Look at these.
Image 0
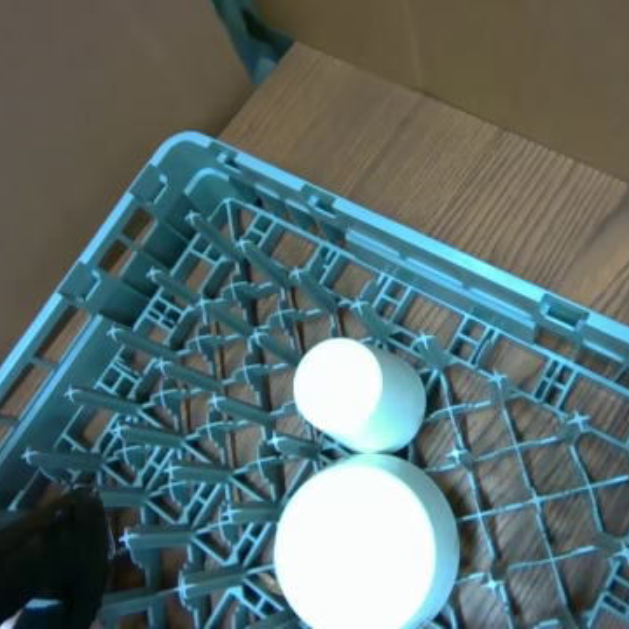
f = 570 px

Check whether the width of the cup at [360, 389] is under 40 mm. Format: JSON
{"estimate": false}

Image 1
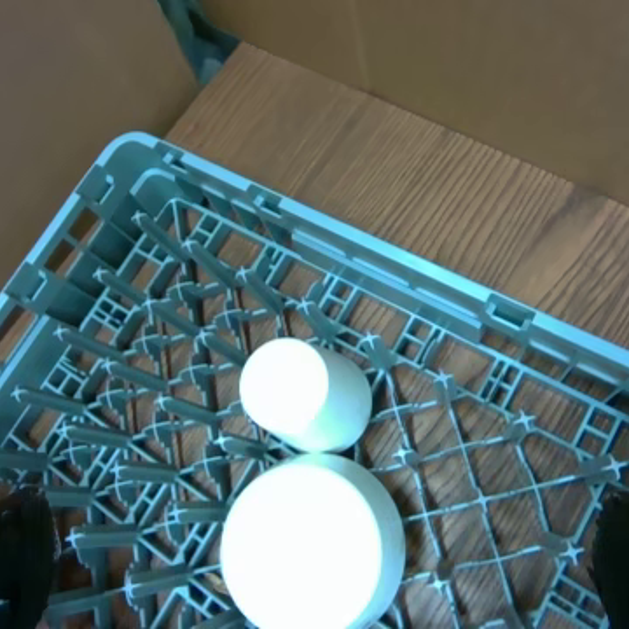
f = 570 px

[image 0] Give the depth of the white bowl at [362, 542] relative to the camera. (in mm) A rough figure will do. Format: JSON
{"estimate_mm": 337}

